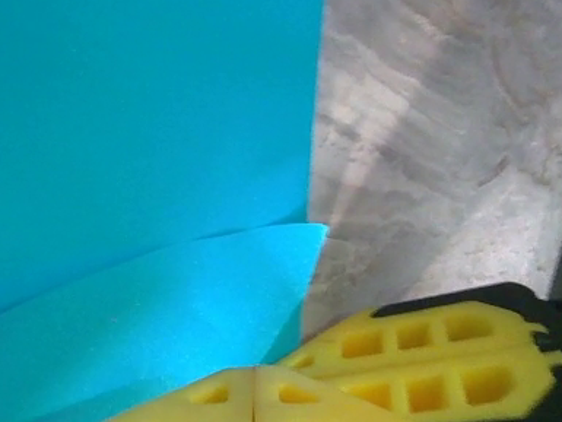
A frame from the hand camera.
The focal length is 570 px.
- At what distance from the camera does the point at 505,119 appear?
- 21.0 centimeters
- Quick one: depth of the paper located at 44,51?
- 8.0 centimeters
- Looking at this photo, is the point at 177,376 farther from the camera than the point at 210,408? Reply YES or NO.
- YES
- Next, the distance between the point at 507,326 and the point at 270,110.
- 7.0 centimeters
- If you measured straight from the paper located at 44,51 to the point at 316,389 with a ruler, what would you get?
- 6.2 centimeters
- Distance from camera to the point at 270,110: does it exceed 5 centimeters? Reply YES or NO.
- YES
